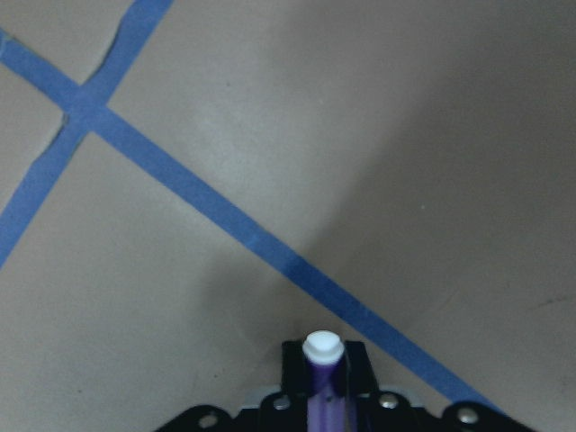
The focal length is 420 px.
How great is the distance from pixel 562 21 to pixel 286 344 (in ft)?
0.456

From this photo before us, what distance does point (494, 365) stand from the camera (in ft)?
0.527

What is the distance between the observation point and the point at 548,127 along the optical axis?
0.446ft

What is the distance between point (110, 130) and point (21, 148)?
3.2cm

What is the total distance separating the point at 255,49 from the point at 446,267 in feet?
0.328

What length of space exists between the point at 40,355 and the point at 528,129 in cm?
19.9

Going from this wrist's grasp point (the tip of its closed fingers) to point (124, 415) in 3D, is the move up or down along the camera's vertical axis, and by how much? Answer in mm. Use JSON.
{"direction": "down", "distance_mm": 24}

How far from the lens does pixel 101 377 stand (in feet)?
0.552

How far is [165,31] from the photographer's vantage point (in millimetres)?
132

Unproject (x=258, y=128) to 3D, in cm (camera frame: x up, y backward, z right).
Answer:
(3.0, -13.9, -1.1)

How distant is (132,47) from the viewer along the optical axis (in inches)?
5.26

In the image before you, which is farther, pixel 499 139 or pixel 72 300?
pixel 72 300

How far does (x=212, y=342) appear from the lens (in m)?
0.162

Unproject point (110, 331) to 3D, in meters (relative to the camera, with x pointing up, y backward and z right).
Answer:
(-0.044, -0.162, -0.070)

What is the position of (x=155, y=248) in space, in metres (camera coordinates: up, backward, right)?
(-0.011, -0.152, -0.049)

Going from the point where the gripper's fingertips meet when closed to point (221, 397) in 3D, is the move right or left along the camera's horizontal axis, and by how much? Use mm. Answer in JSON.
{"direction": "left", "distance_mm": 40}

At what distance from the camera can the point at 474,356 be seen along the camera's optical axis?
0.160 m

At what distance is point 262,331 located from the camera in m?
0.160

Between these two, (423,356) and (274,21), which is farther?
(423,356)

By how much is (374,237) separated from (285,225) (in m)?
0.032

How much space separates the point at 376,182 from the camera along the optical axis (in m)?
0.143

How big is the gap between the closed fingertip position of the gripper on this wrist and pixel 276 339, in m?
0.021

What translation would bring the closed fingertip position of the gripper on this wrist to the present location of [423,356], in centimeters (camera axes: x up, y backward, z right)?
(0.4, 0.0, 3.9)

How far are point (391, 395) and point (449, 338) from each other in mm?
55
